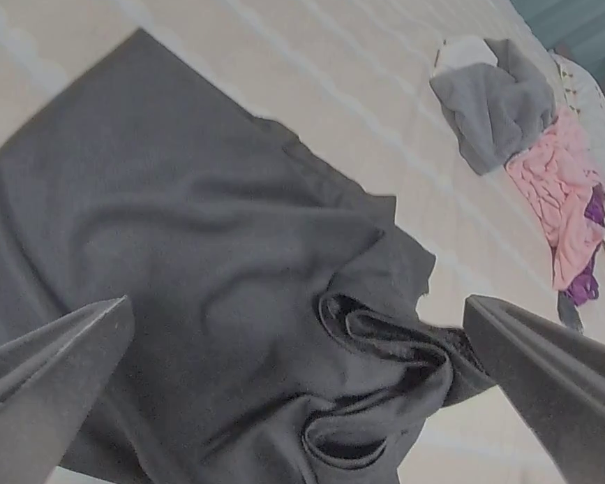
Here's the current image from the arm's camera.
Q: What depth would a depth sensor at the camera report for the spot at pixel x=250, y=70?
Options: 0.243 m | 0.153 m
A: 0.243 m
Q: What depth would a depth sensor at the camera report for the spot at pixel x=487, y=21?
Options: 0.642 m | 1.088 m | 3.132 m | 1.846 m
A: 0.642 m
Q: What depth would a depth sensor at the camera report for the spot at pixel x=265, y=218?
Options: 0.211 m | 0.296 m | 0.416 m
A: 0.211 m
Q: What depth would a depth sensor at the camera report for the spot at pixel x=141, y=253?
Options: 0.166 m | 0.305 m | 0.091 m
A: 0.166 m
